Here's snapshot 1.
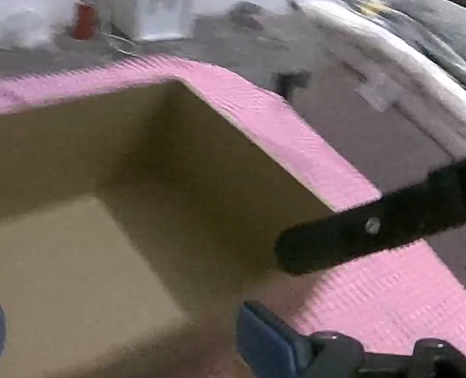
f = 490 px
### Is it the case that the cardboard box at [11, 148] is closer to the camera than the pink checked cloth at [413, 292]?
yes

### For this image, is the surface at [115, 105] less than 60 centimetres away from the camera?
yes

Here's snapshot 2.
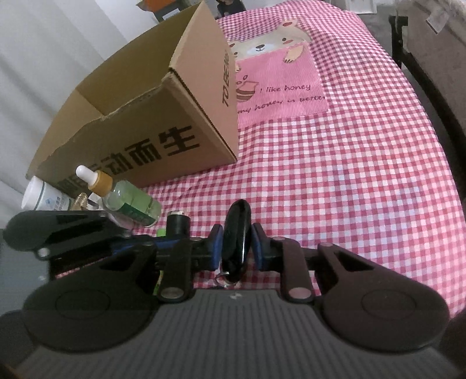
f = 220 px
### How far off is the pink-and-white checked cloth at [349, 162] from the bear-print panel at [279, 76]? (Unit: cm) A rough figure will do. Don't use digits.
fifteen centimetres

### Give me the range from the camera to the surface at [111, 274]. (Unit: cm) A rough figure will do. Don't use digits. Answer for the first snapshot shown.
thirty-eight centimetres

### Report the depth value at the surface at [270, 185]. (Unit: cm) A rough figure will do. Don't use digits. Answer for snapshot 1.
thirty-seven centimetres

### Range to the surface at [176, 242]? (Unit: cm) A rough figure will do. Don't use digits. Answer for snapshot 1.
forty-three centimetres

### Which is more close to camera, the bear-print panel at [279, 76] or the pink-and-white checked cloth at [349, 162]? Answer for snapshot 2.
the pink-and-white checked cloth

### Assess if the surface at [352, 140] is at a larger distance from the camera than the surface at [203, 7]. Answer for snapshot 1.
no

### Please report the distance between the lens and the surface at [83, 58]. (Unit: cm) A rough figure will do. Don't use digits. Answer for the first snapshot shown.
one hundred sixty-six centimetres

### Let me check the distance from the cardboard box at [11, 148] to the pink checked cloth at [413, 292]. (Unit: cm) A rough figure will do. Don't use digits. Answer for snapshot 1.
thirty-eight centimetres

